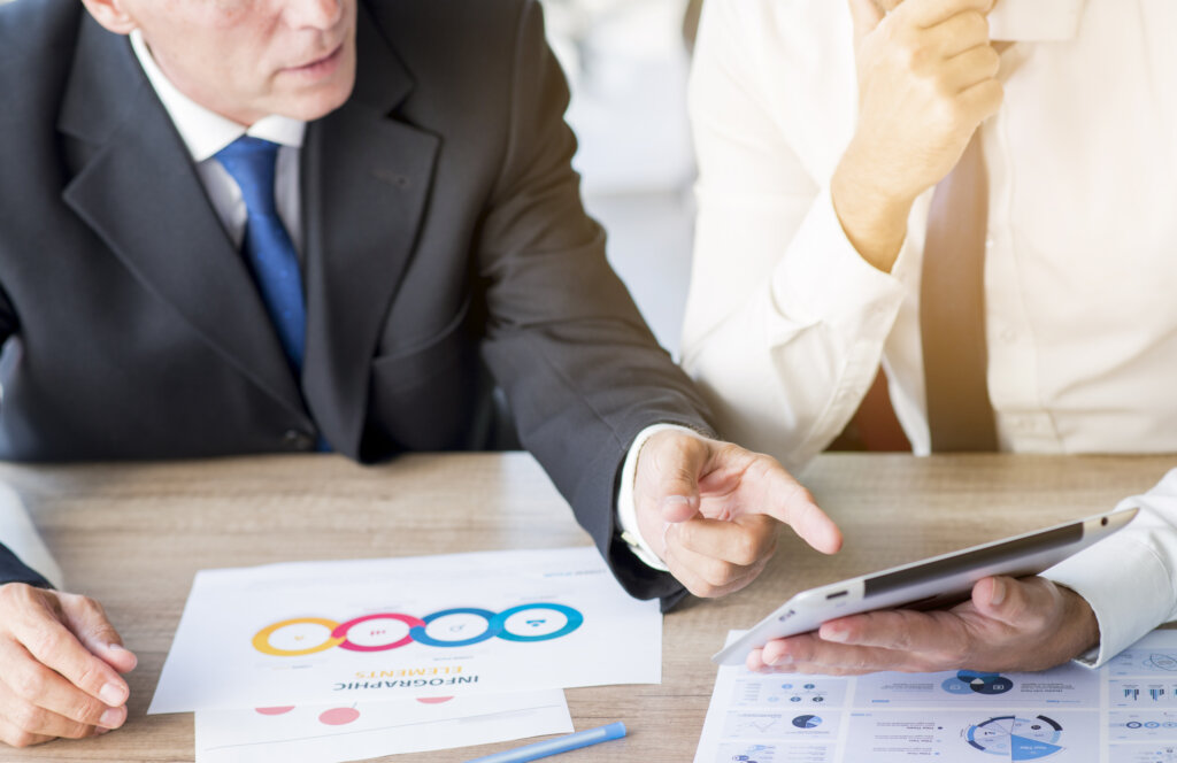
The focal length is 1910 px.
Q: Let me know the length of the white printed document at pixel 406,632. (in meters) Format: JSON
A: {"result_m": 0.294}
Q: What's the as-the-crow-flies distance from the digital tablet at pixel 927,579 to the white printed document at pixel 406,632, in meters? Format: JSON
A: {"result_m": 0.338}
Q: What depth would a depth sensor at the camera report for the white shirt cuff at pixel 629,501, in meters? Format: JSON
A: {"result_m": 1.196}
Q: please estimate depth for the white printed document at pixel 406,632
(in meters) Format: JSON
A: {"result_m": 1.147}
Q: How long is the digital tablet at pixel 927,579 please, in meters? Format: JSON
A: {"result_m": 0.226}
